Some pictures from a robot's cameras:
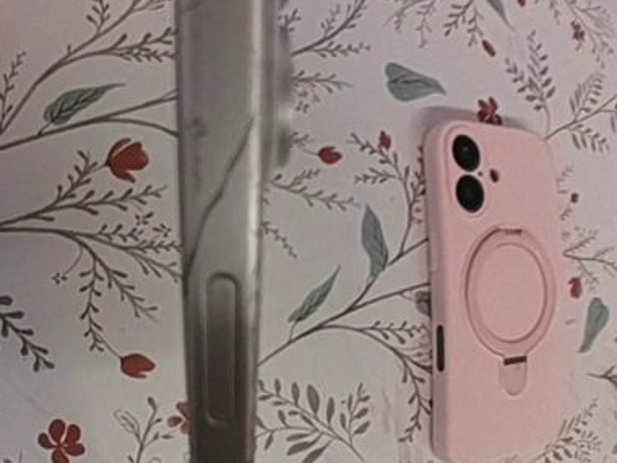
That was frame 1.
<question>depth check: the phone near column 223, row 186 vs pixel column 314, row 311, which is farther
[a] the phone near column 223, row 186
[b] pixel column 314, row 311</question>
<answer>b</answer>
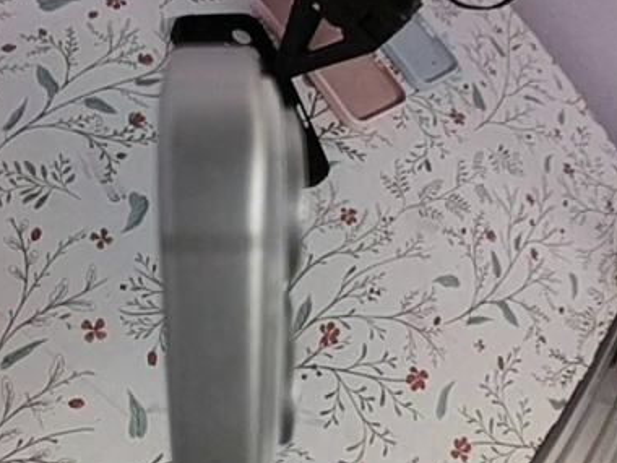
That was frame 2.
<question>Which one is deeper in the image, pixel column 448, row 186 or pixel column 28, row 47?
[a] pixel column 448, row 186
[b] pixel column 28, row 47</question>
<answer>a</answer>
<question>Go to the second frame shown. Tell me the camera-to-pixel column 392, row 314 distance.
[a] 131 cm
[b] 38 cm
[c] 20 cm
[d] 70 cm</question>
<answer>b</answer>
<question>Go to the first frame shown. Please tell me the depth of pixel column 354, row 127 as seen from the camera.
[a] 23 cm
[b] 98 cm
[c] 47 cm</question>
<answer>a</answer>
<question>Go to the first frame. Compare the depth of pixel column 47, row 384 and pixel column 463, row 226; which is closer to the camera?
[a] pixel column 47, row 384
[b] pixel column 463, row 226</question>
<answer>a</answer>
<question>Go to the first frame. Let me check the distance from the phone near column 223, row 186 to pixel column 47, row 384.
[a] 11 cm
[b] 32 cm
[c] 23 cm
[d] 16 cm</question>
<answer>d</answer>
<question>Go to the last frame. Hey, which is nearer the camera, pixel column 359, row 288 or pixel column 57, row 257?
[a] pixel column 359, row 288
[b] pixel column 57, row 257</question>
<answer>b</answer>
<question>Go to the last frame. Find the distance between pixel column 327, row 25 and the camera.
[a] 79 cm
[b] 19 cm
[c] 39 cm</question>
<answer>c</answer>
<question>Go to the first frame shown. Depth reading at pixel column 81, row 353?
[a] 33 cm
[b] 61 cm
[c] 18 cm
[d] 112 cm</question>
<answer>c</answer>
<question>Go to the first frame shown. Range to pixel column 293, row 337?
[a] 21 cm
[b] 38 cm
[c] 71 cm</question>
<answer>a</answer>
